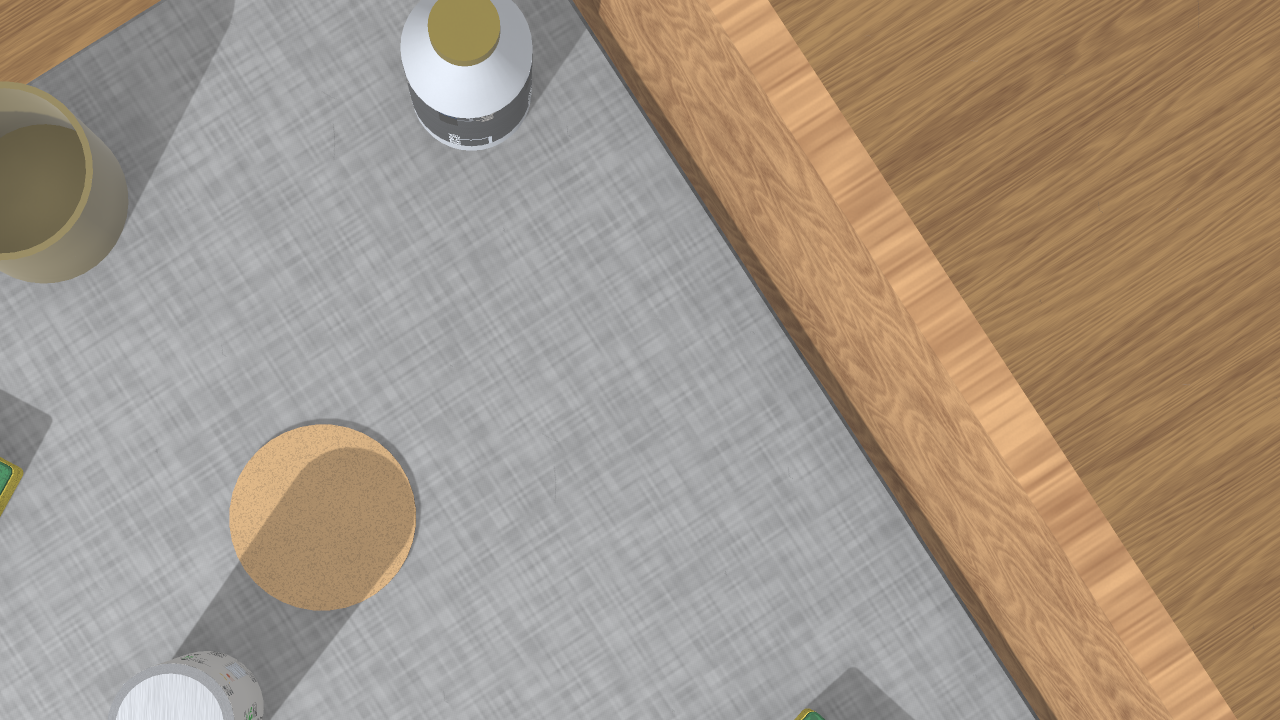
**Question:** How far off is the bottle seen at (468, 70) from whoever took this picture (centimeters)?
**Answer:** Approximately 113.2cm.

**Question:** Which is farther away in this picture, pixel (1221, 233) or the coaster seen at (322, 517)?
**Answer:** Pixel (1221, 233).

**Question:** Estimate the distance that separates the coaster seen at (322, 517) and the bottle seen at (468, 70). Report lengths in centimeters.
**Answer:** Approximately 24.3cm.

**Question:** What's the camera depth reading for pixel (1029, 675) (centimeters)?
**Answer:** Approximately 127.5cm.

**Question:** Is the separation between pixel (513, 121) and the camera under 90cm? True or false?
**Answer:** False.

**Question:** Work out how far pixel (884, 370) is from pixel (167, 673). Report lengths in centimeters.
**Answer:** Approximately 32.6cm.

